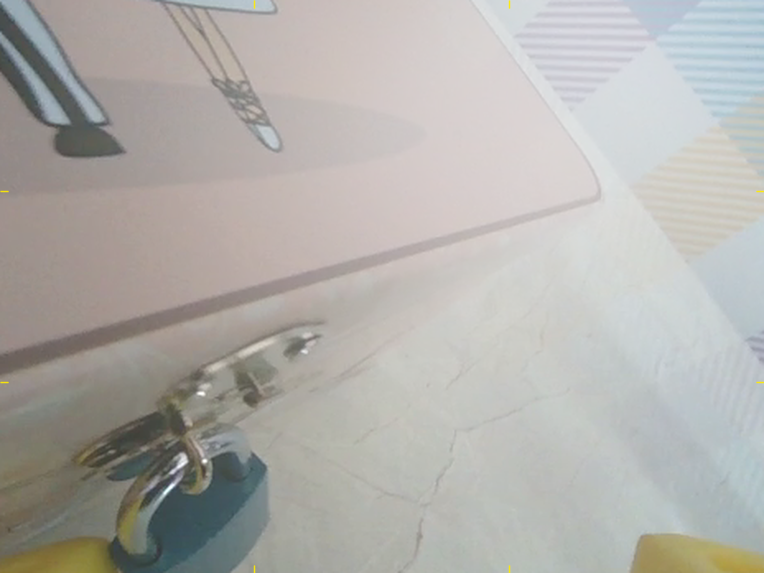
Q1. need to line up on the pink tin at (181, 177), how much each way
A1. 2.0 cm to the left and 5.7 cm up

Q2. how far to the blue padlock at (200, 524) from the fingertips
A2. 2.6 cm

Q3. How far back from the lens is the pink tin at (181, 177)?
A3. 6.8 cm

